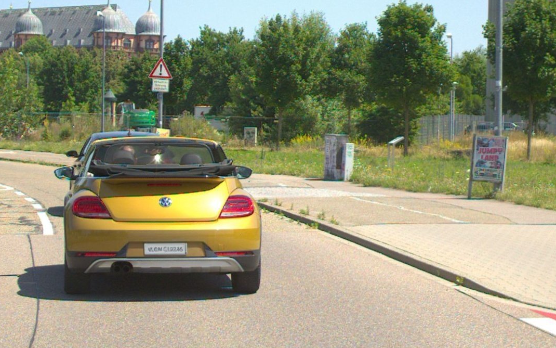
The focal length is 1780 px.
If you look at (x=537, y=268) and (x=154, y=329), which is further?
(x=537, y=268)

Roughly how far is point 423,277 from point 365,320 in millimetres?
4022

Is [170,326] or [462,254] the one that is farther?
[462,254]

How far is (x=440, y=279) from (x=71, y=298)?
13.4 ft

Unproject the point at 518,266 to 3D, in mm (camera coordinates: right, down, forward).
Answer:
(2503, 958, 18535)

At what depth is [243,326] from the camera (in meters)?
13.9

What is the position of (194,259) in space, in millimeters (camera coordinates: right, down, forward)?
(-707, 716, 14981)

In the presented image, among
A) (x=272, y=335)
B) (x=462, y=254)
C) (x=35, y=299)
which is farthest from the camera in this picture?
(x=462, y=254)

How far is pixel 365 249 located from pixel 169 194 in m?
6.99

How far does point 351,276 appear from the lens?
60.2 ft

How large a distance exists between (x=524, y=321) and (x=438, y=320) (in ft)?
2.27

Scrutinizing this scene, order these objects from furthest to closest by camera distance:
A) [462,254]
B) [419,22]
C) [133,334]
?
1. [419,22]
2. [462,254]
3. [133,334]

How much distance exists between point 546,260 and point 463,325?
17.4ft

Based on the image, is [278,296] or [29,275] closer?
[278,296]

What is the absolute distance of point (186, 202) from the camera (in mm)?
15265

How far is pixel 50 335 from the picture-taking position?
13.3 m

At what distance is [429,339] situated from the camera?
43.1 ft

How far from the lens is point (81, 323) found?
14081 millimetres

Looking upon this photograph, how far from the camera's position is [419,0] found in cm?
7973

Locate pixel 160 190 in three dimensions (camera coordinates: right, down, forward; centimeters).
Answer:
(-101, 14, 1543)

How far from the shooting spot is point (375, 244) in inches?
904

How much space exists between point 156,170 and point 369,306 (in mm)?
2353

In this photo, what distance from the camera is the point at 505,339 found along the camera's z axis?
43.2 feet
